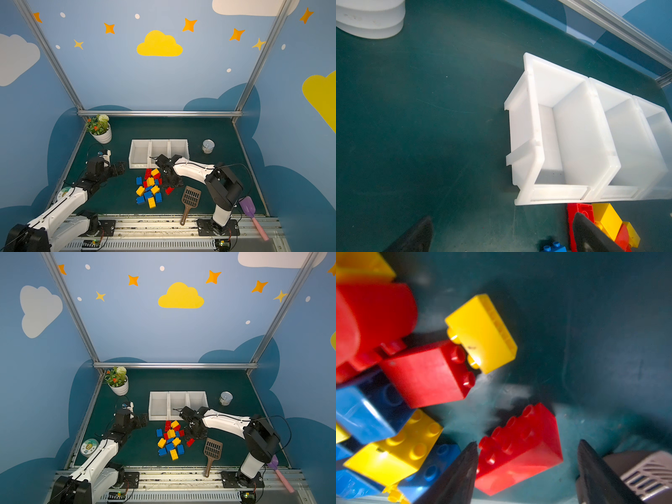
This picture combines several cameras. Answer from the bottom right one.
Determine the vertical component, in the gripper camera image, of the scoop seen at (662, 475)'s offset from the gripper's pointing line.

Down: 4.3 centimetres

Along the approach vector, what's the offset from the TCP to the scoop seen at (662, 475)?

0.8 centimetres

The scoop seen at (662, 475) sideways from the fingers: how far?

Right: 12.0 centimetres

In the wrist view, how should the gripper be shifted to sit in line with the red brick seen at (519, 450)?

Left: 0.2 centimetres; up: 0.9 centimetres

